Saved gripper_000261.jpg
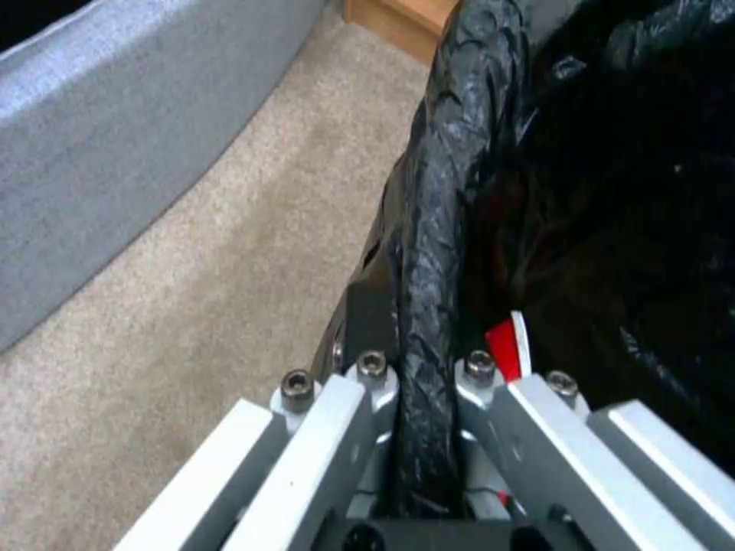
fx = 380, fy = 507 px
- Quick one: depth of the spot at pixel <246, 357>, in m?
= 0.414
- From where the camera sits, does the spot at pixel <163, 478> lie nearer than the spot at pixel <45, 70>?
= No
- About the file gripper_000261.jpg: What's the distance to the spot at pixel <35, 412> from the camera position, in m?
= 0.364
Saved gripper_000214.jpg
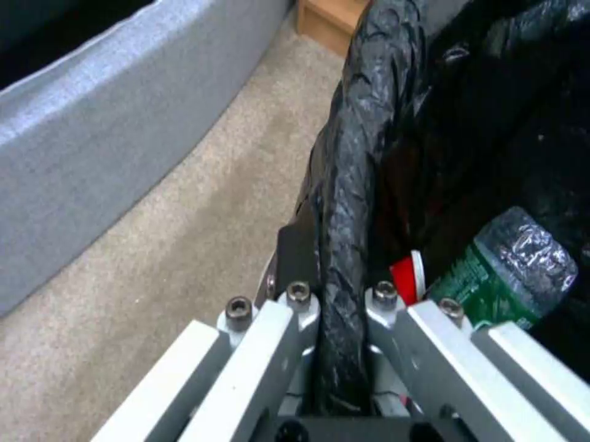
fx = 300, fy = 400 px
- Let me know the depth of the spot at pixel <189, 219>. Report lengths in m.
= 0.468
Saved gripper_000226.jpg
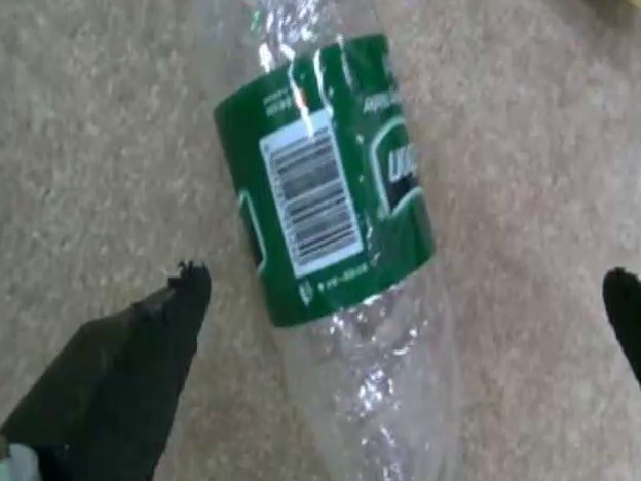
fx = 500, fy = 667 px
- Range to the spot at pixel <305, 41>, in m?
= 0.150
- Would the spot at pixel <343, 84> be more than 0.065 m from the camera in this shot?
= Yes
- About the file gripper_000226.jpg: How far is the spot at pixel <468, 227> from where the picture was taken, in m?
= 0.209
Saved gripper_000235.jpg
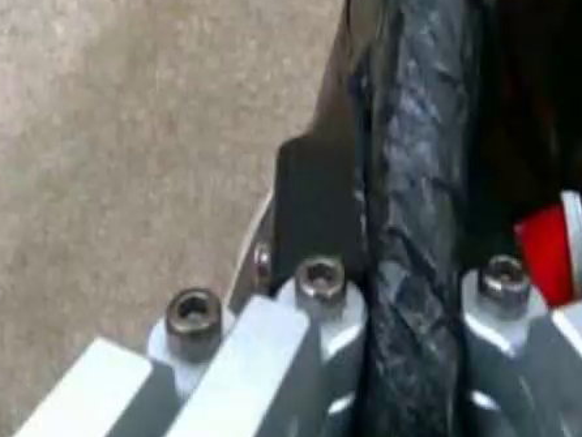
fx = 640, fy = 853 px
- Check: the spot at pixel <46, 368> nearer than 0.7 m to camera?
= Yes
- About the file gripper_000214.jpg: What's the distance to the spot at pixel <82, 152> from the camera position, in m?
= 0.348
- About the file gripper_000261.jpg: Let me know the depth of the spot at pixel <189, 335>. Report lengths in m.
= 0.413
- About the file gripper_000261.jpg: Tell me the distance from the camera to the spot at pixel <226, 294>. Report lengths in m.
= 0.439
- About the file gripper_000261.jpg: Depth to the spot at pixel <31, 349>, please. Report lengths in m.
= 0.385
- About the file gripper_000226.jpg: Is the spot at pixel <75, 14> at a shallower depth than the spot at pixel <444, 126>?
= Yes
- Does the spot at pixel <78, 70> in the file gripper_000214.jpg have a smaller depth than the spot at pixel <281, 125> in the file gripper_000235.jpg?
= Yes
